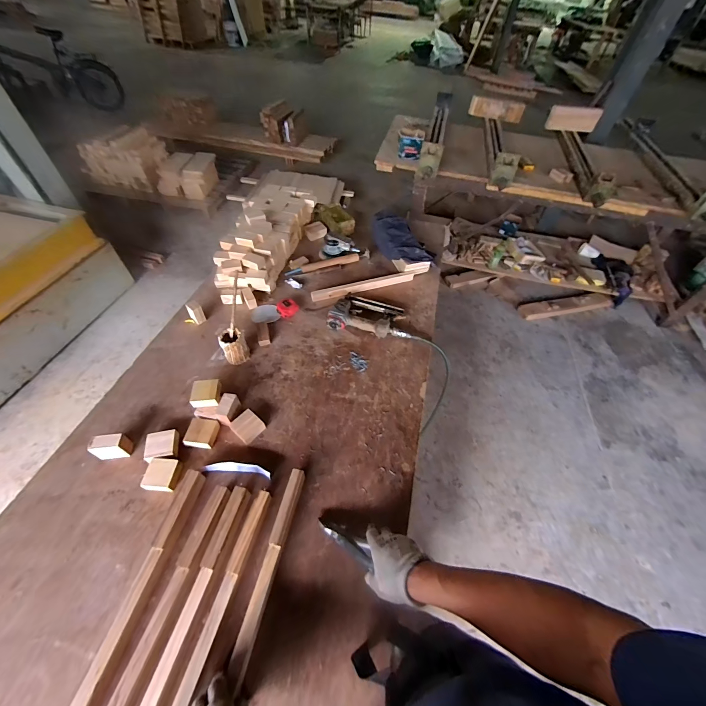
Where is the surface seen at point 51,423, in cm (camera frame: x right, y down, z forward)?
(-155.5, 36.5, 158.6)

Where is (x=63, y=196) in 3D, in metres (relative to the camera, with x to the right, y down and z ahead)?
(-1.757, -0.952, 1.866)

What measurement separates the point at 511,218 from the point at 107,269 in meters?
2.69

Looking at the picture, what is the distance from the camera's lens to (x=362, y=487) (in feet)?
2.31

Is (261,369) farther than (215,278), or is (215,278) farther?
(215,278)

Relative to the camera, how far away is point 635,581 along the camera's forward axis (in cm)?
119.7

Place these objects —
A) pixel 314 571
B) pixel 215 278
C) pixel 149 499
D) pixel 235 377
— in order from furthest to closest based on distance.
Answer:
1. pixel 215 278
2. pixel 235 377
3. pixel 149 499
4. pixel 314 571

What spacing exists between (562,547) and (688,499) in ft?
2.11

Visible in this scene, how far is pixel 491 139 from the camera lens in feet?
5.97

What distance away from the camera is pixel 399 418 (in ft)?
2.68

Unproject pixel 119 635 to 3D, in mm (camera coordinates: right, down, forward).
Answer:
(-394, 478, 520)

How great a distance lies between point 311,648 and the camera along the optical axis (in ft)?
1.78

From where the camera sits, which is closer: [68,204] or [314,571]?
[314,571]

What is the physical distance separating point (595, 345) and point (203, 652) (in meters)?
2.28

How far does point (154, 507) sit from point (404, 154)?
1.89 meters

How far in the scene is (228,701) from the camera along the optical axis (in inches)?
17.77

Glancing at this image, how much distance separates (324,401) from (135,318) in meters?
1.81

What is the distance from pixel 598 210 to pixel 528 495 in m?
1.44

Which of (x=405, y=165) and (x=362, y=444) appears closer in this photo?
(x=362, y=444)

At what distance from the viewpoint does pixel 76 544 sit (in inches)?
24.60

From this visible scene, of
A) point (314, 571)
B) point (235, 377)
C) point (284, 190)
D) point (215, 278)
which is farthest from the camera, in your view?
point (284, 190)

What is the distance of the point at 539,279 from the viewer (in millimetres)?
2083

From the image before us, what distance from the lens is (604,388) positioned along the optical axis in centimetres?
170.7
